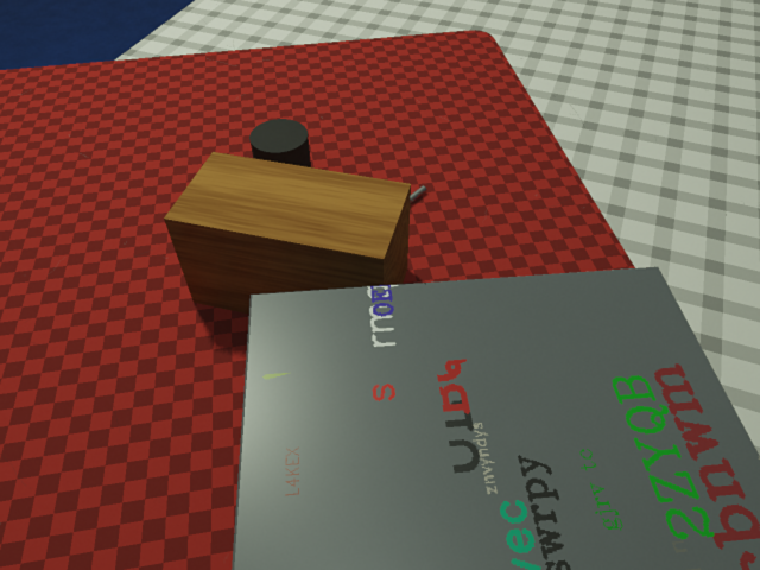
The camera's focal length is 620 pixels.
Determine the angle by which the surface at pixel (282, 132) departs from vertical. 90 deg.
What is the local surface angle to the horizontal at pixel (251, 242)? 90 deg.
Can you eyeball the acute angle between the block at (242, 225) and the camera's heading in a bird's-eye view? 75 deg.
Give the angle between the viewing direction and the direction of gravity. 42 deg.
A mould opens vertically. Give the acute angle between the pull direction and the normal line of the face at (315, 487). 0 deg.
